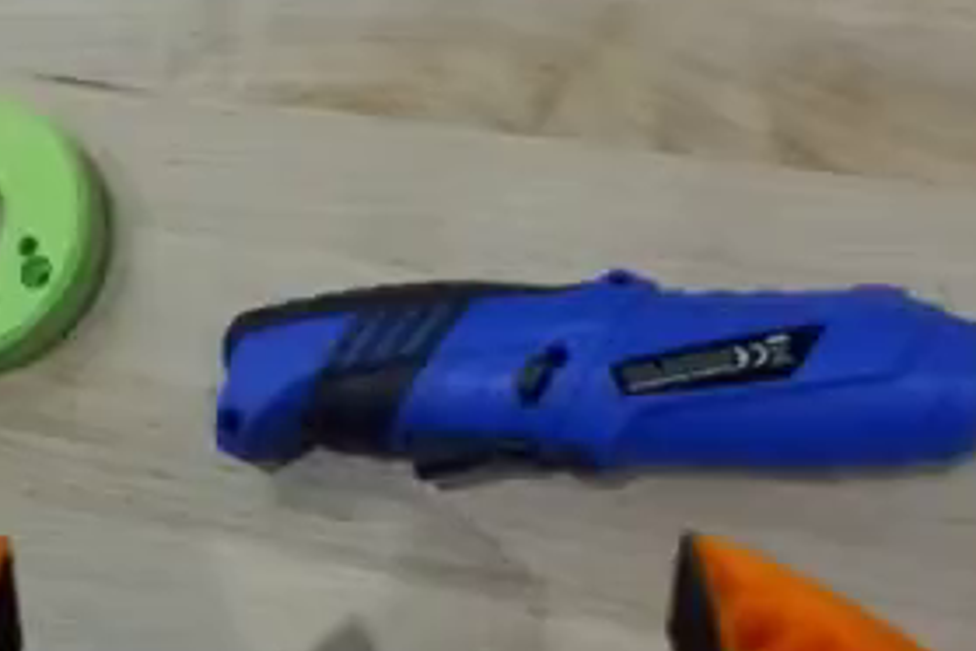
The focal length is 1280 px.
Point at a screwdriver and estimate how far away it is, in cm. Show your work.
Position in the image: (617, 372)
Opposite edges: (661, 291), (665, 469)
Span in pixels = √((665 - 661)² + (469 - 291)²) = 178 px
Physical span ≈ 4.6 cm
Depth = focal length · physical span / span in pixels = 1280 · 4.6 / 178 = 33.1 cm
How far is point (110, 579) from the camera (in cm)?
38.2
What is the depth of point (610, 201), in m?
0.372
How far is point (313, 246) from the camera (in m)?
0.387
